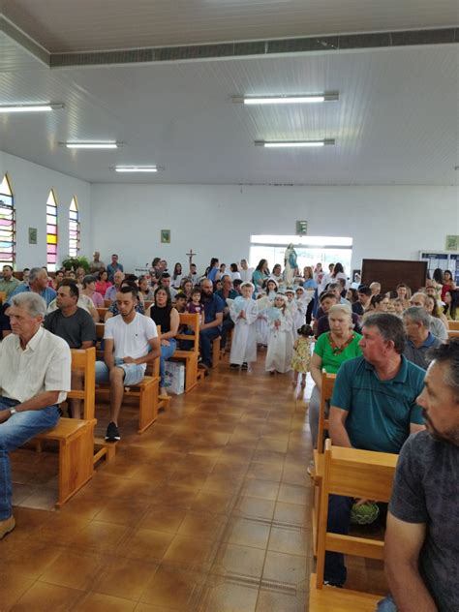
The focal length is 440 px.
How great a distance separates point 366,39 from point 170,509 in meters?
5.53

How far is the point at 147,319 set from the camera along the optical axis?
423 cm

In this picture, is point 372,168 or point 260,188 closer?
point 372,168

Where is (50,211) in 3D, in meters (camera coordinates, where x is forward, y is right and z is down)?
(13.88, -5.66, -2.99)

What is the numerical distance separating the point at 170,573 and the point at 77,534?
644 millimetres

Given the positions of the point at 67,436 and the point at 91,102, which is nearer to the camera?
the point at 67,436

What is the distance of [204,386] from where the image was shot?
5688 millimetres

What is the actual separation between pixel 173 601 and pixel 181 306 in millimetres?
4414

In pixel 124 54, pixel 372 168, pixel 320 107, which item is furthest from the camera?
pixel 372 168

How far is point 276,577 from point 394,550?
48.7 inches

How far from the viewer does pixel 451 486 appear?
3.78 ft

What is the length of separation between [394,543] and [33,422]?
220 cm

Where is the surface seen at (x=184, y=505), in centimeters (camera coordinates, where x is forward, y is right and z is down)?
(286, -29, 130)

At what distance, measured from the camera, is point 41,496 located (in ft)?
9.54

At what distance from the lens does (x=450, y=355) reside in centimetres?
118

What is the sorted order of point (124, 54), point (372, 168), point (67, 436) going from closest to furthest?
point (67, 436) < point (124, 54) < point (372, 168)

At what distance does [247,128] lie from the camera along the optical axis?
28.5ft

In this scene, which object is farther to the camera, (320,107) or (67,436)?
(320,107)

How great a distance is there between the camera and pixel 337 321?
3154 millimetres

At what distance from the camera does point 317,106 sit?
24.0ft

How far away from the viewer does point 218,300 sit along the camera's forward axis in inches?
266

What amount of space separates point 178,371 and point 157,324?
617mm

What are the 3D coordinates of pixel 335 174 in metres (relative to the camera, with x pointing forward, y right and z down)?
(12.63, 3.06, -3.79)
